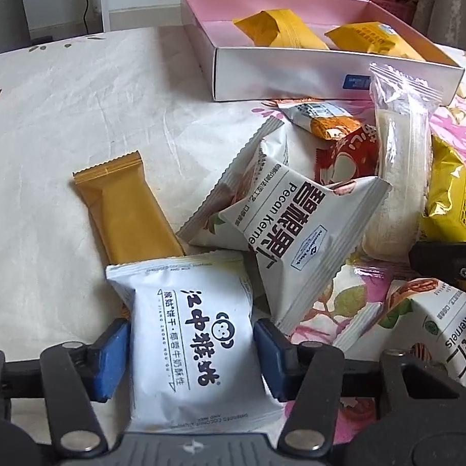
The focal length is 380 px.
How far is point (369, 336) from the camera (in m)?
0.144
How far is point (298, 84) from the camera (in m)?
0.275
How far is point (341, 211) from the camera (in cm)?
14.9
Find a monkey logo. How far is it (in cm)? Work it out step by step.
Location: (221, 328)
Edge pixels: (221, 345), (224, 313)
Size in the image = √((224 - 221)² + (345 - 313)²) = 32 px
Physical size ≈ 1.3 cm
Distance = focal length · physical size / size in the image = 380 · 1.3 / 32 = 15.4 cm
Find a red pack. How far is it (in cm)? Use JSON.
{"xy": [352, 157], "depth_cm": 20.8}
